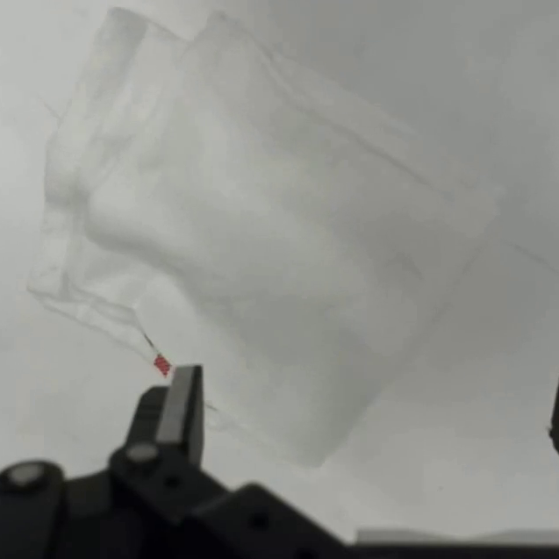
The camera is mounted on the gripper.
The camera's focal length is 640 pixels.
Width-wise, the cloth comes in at 190 mm.
